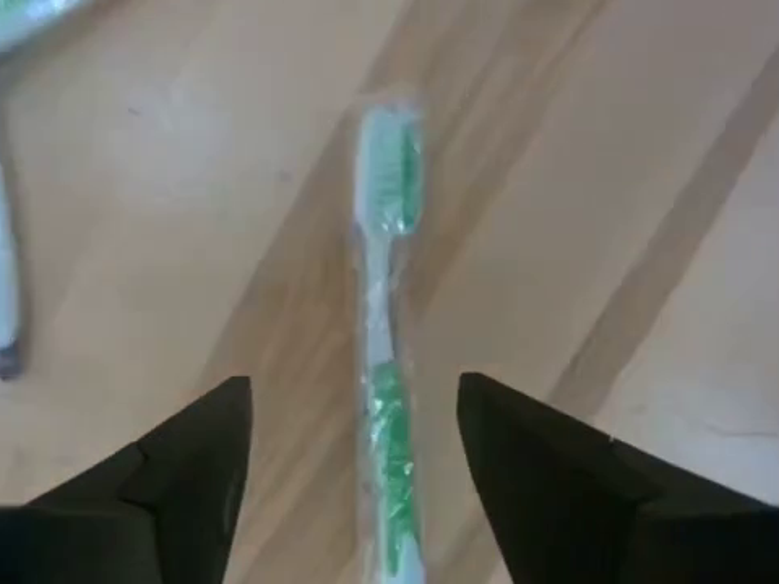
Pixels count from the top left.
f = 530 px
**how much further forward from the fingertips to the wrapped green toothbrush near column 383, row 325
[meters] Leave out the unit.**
0.038

